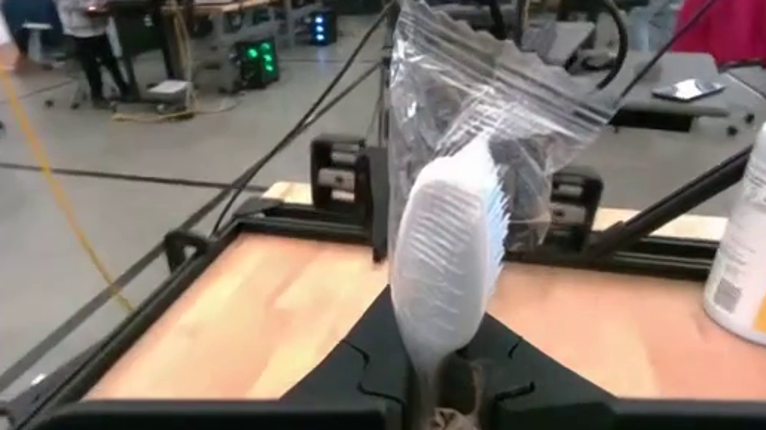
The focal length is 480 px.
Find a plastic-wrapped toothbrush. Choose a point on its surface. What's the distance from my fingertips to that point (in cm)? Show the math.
Where the fingertips would meet: at (411, 295), depth ≈ 11.0 cm
Plastic-wrapped toothbrush: at (454, 226), depth ≈ 7.3 cm
Ahead = object depth - fingertip depth = 7.3 - 11.0 = -3.7 cm
Right of the fingertips ≈ 0.3 cm
Down from the fingertips ≈ -1.7 cm
Straight-line distance = sqrt(ahead^2 + right^2 + down^2) = sqrt((-3.7)^2 + 0.3^2 + (-1.7)^2) = 4.1 cm
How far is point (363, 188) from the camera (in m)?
0.32
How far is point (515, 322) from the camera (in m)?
0.53
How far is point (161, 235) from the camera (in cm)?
243.8
